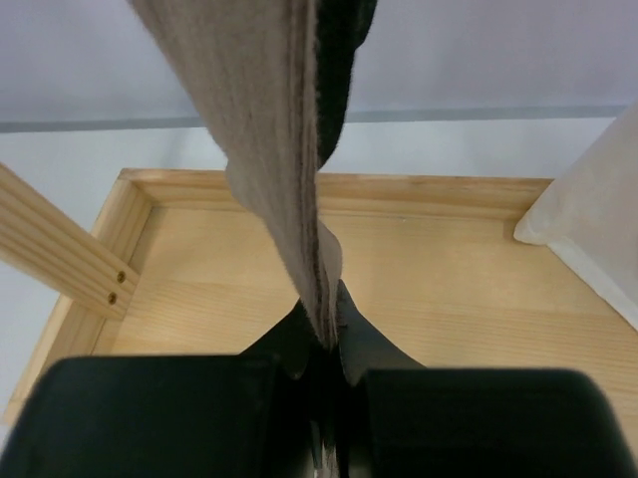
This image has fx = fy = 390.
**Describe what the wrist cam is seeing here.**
Dark gripper fingers are pinching a hanging piece of grey-beige and black fabric above a light wooden tray or box, with some white material off to the right.

**Does the spot at <455, 248> appear closer to the camera than the point located at <269, 149> in this picture? (yes/no)**
no

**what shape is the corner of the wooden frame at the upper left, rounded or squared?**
Squared, roughly a right angle

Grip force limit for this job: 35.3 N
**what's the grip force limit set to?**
35.3 N

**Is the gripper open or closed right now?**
It's closed, with the fingers pinched on the fabric.

**For this image, determine the depth of the spot at <372, 303>. Use a full sentence.**
The spot at <372, 303> appears at a camera distance of 33.6 centimetres.

